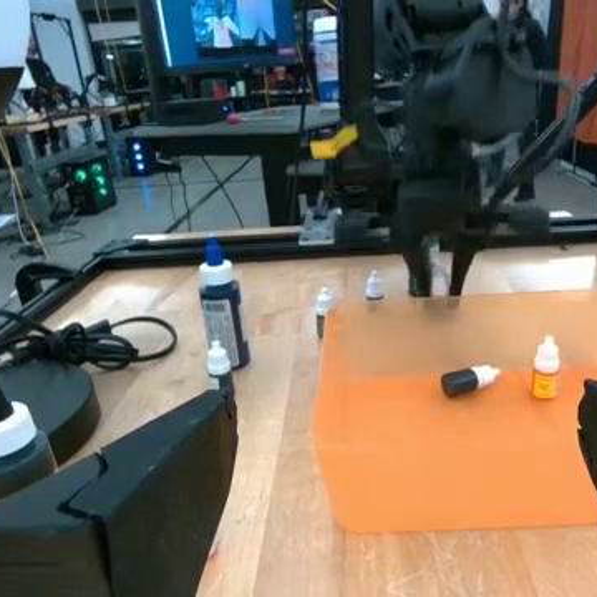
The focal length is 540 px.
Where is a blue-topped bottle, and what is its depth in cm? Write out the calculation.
Pixel: (219, 292)
Opposite edges: (212, 237), (229, 359)
Apparent size = √((229 − 212)² + (359 − 237)²) = 123 px
Physical size ≈ 10.8 cm
Distance = focal length × physical size ÷ apparent size = 540 × 10.8 ÷ 123 = 47.4 cm
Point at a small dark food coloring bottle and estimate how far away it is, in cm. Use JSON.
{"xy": [12, 458], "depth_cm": 24.5}
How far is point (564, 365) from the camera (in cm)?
43.8
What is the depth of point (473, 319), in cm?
42.0
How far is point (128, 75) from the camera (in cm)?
399.7
